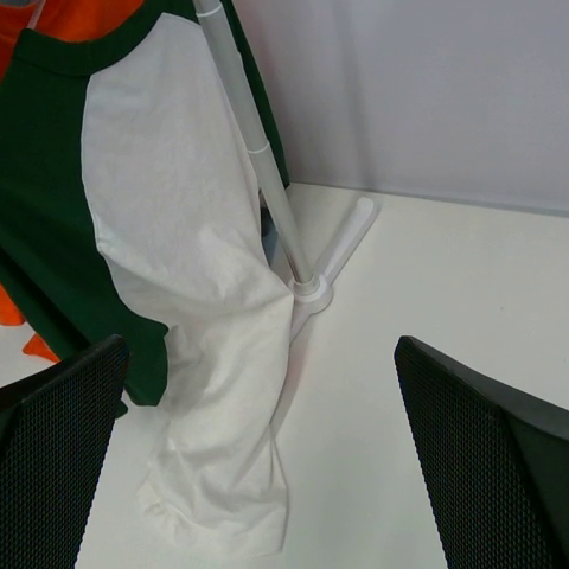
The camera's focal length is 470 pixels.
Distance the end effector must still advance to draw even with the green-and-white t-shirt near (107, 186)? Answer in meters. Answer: 0.246 meters
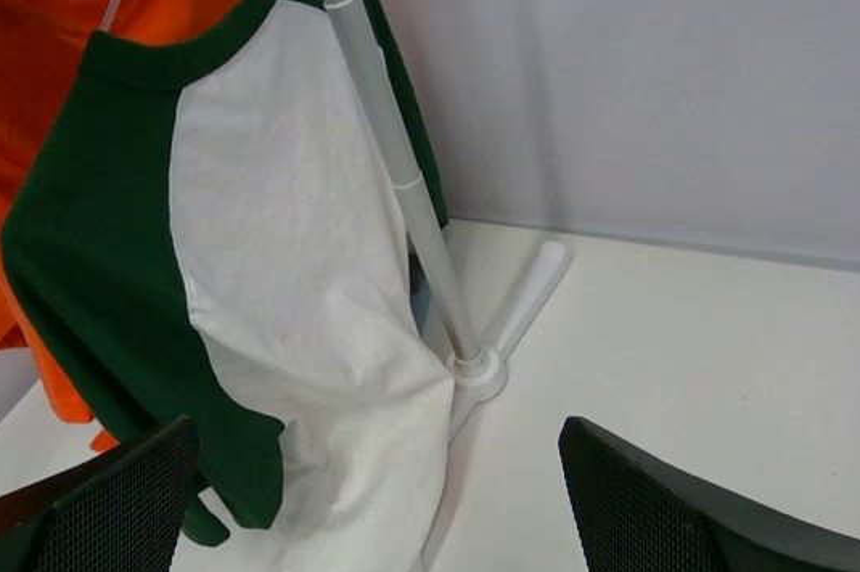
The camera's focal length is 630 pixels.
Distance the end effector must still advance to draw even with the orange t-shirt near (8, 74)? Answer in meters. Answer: 0.291 meters
